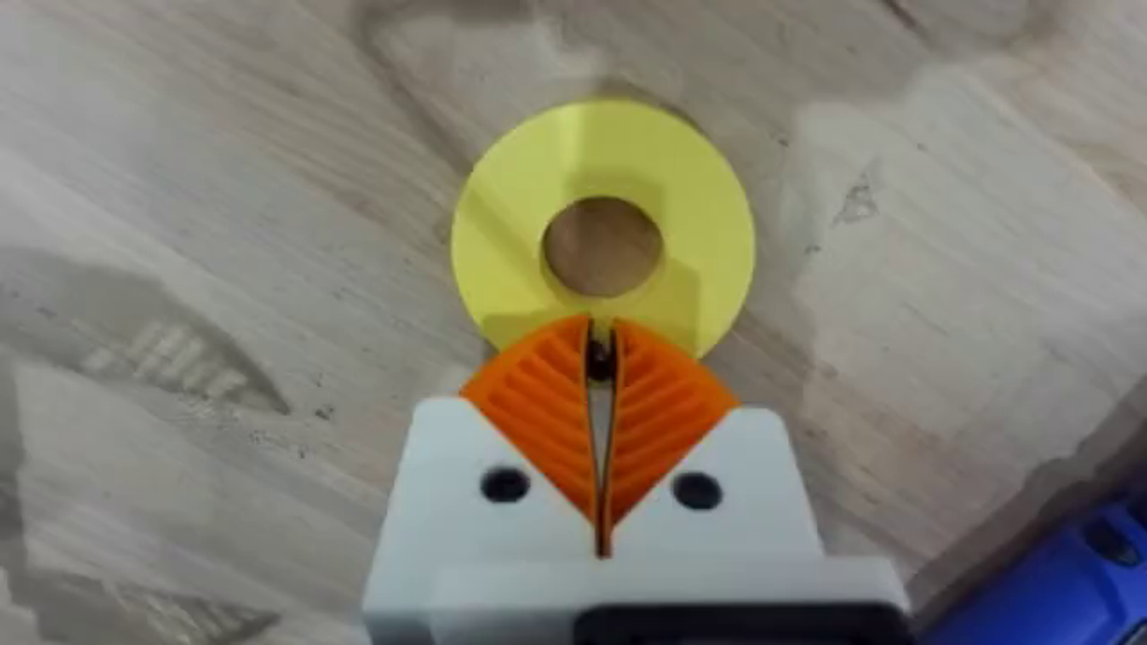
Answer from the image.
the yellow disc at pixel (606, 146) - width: 0.074m
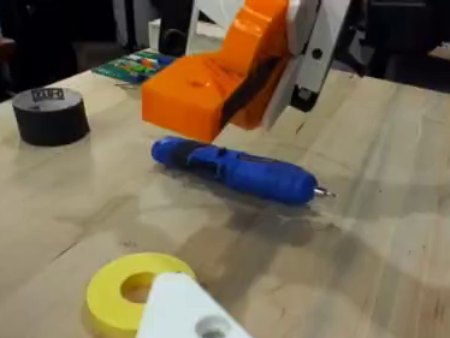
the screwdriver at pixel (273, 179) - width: 0.041m
